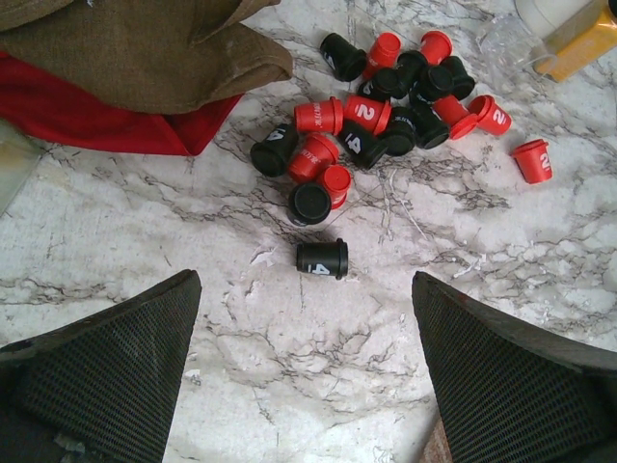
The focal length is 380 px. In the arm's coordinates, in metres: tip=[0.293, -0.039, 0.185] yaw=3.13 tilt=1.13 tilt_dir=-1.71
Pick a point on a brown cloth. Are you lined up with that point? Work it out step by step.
Brown cloth: at (159, 57)
Going straight down, the gripper lands at: (245, 302)
Offset right in the image ≈ -0.083 m
Offset up in the image ≈ 0.199 m
Image right, in the arm's axes = (cos(yaw), sin(yaw)) = (cos(3.13), sin(3.13)) = (-1.000, 0.012)
Image up, in the arm's axes = (-sin(yaw), cos(yaw)) = (-0.012, -1.000)
Move = offset right × image right + offset up × image up = -0.083 × (-1.000, 0.012) + 0.199 × (-0.012, -1.000) = (0.081, -0.200) m
New position = tip + move = (0.293, -0.039) + (0.081, -0.200) = (0.374, -0.239) m
Length of the move = √(0.081² + (-0.200)²) = 0.216 m
Lined up (within 0.02 m)? 0.216 ≥ 0.02, so no
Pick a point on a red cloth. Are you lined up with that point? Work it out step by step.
Red cloth: at (50, 110)
Going straight down, the gripper lands at: (245, 302)
Offset right in the image ≈ -0.160 m
Offset up in the image ≈ 0.143 m
Image right, in the arm's axes = (cos(yaw), sin(yaw)) = (cos(3.13), sin(3.13)) = (-1.000, 0.012)
Image up, in the arm's axes = (-sin(yaw), cos(yaw)) = (-0.012, -1.000)
Move = offset right × image right + offset up × image up = -0.160 × (-1.000, 0.012) + 0.143 × (-0.012, -1.000) = (0.158, -0.145) m
New position = tip + move = (0.293, -0.039) + (0.158, -0.145) = (0.451, -0.184) m
Length of the move = √(0.158² + (-0.145)²) = 0.214 m
Lined up (within 0.02 m)? 0.214 ≥ 0.02, so no
